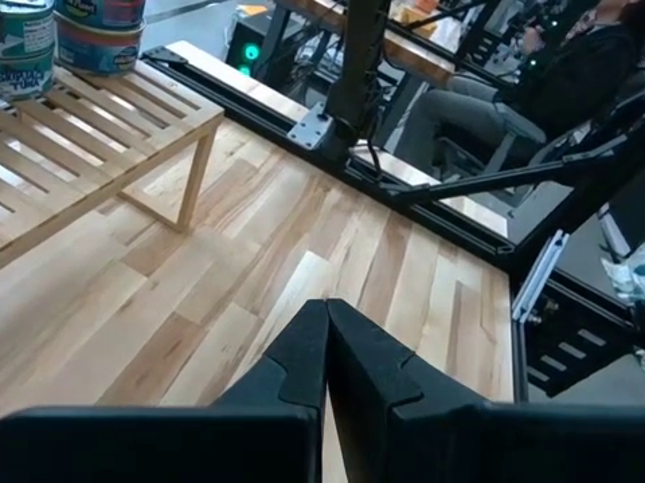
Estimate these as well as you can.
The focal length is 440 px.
Let me check the distance from the spot at (477, 149) to the spot at (196, 167). [centimeters] Return JSON.
Answer: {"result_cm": 197.1}
Less than 3 centimeters from the camera: is that where the spot at (378, 404) is? Return JSON.
Answer: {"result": false}
How far are the spot at (214, 39) and the spot at (526, 93) from each other in centimeters? Return JSON.
Answer: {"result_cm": 223.5}
Along the viewing direction, how far away is the spot at (477, 149) in centimeters? Return JSON.
Answer: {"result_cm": 218.6}
is the spot at (214, 39) nearer to camera compared to the spot at (86, 325)
Return JSON.
Answer: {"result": false}
How far is the spot at (526, 93) from me, looking through this camera in centimeters? Return JSON.
Answer: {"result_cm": 192.6}
